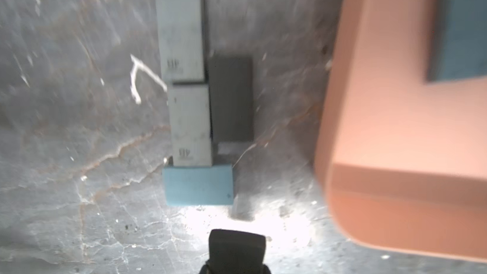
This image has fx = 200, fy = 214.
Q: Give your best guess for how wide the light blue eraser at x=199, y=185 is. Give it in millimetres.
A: 23 millimetres
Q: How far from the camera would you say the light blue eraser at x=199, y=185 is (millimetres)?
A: 126 millimetres
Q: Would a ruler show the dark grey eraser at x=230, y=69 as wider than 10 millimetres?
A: Yep
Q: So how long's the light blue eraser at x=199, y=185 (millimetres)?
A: 44 millimetres
